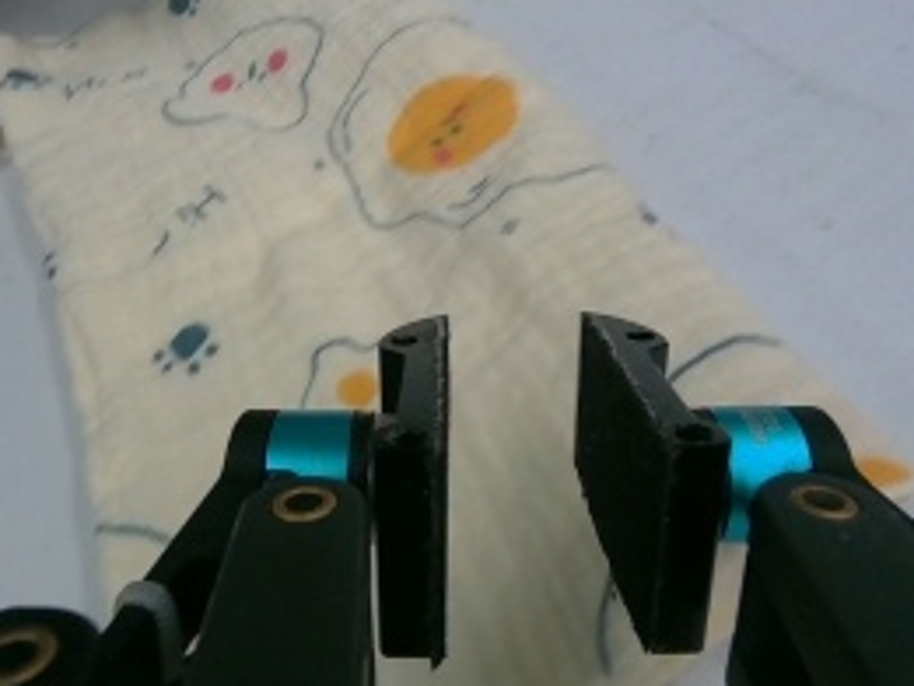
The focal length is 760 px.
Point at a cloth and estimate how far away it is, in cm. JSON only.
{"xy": [309, 176], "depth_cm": 21.2}
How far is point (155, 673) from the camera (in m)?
0.062
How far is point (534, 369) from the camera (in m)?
0.151
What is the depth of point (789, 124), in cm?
19.1
